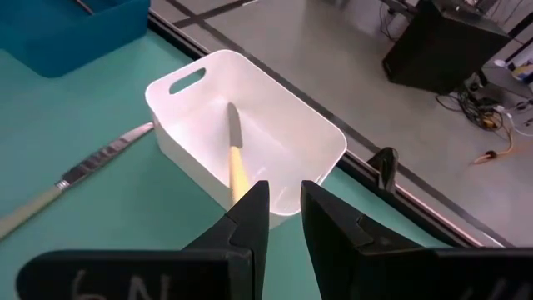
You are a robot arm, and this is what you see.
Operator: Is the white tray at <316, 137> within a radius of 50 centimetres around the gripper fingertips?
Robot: Yes
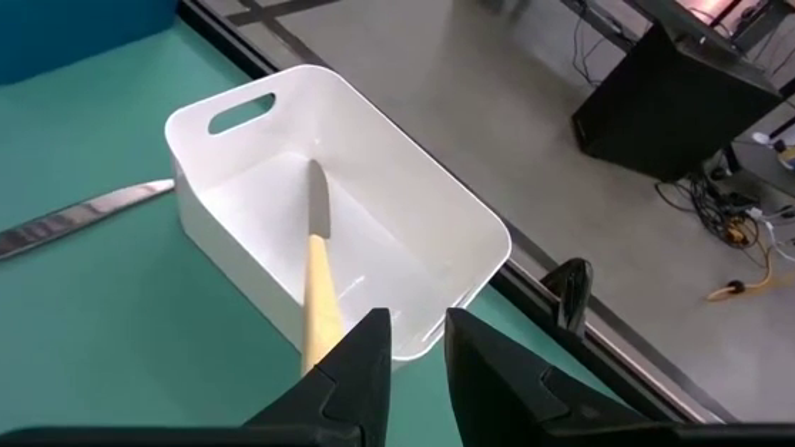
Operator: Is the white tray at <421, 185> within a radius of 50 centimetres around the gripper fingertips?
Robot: Yes
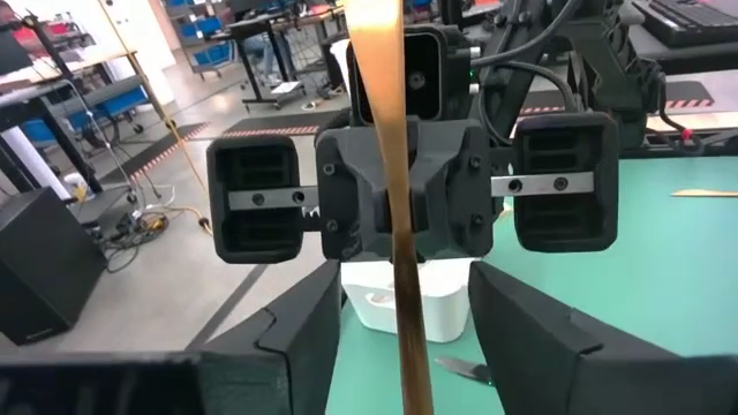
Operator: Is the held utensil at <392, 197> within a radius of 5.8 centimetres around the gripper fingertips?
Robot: Yes
